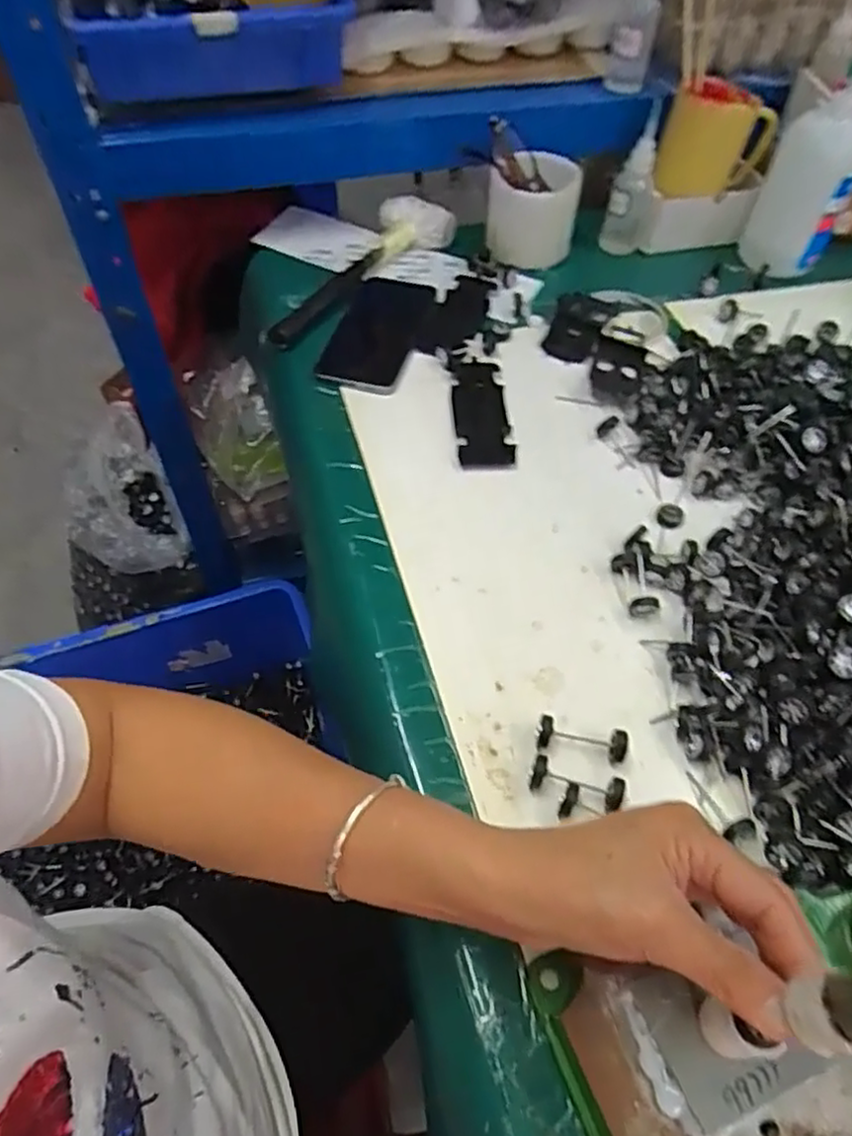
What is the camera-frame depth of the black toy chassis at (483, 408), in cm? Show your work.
Opposite edges: (473, 360), (489, 469)
True size parallel to the image plane ≈ 9.5 cm
Apparent size = √((489 - 473)² + (469 - 360)²) = 110 px
Focal length ≈ 670 px
Distance from the camera = focal length · true size / apparent size = 670 · 9.5 / 110 = 57.9 cm
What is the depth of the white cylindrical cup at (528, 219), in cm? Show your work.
Opposite edges: (534, 151), (534, 272)
True size parallel to the image plane ≈ 12.4 cm
Apparent size = 272 - 151 = 121 px
Distance from the camera = focal length · true size / apparent size = 670 · 12.4 / 121 = 68.7 cm
